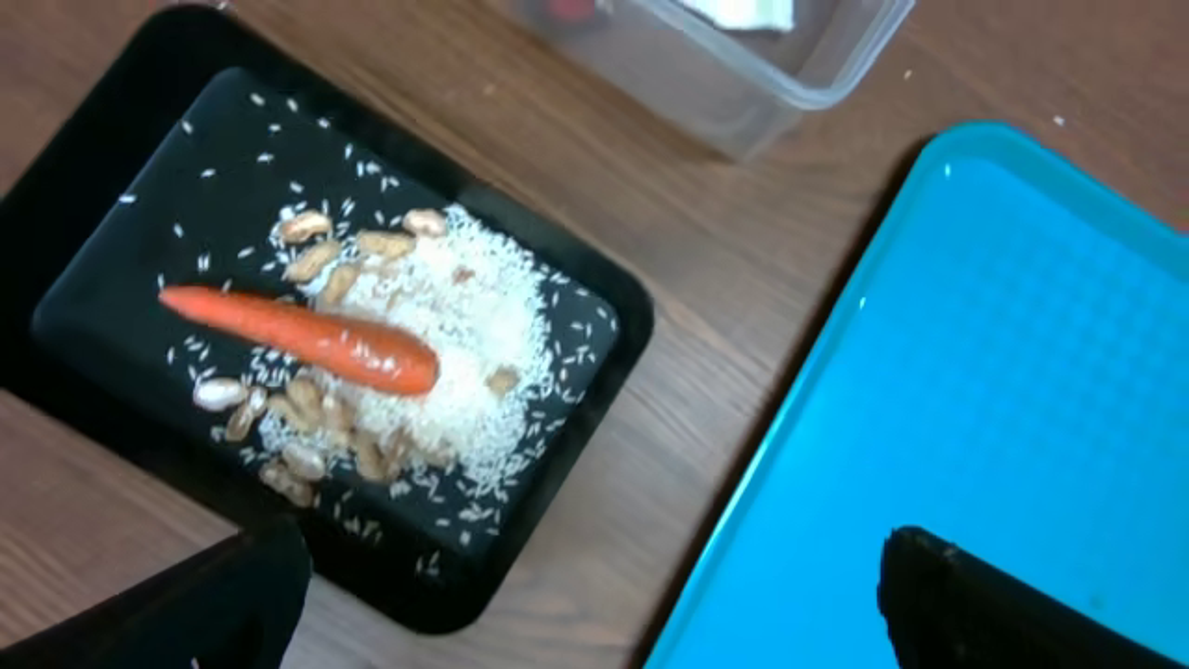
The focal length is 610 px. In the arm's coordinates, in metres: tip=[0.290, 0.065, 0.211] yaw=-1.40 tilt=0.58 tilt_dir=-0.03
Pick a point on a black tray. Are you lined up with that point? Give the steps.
Black tray: at (112, 222)
Where the gripper would land: (539, 449)
Error right in the image ≈ -0.213 m
Error up in the image ≈ 0.111 m
Image right, in the arm's axes = (cos(yaw), sin(yaw)) = (cos(-1.40), sin(-1.40)) = (0.170, -0.985)
Image up, in the arm's axes = (-sin(yaw), cos(yaw)) = (0.985, 0.170)
Move = error right * image right + error up * image up = -0.213 * (0.170, -0.985) + 0.111 * (0.985, 0.170) = (0.073, 0.229) m
Target = tip + move = (0.290, 0.065) + (0.073, 0.229) = (0.363, 0.294) m
Length of the move = sqrt(0.073^2 + 0.229^2) = 0.240 m
Lined up (within 0.02 m)? 0.240 >= 0.02, so no
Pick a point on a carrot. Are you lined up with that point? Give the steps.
Carrot: at (305, 339)
Where the gripper would land: (539, 449)
Error right in the image ≈ -0.112 m
Error up in the image ≈ 0.052 m
Image right, in the arm's axes = (cos(yaw), sin(yaw)) = (cos(-1.40), sin(-1.40)) = (0.170, -0.985)
Image up, in the arm's axes = (-sin(yaw), cos(yaw)) = (0.985, 0.170)
Move = error right * image right + error up * image up = -0.112 * (0.170, -0.985) + 0.052 * (0.985, 0.170) = (0.032, 0.119) m
Target = tip + move = (0.290, 0.065) + (0.032, 0.119) = (0.322, 0.184) m
Length of the move = sqrt(0.032^2 + 0.119^2) = 0.123 m
Lined up (within 0.02 m)? 0.123 >= 0.02, so no
